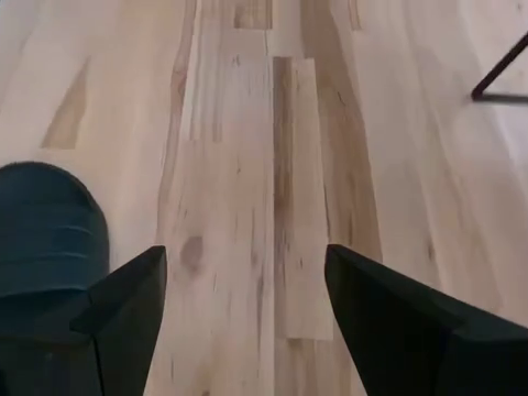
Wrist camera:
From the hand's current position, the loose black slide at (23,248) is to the left.
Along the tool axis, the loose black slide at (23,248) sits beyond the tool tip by 10.6 centimeters.
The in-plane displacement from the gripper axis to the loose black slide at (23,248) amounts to 13.5 centimeters to the left and 5.3 centimeters down.
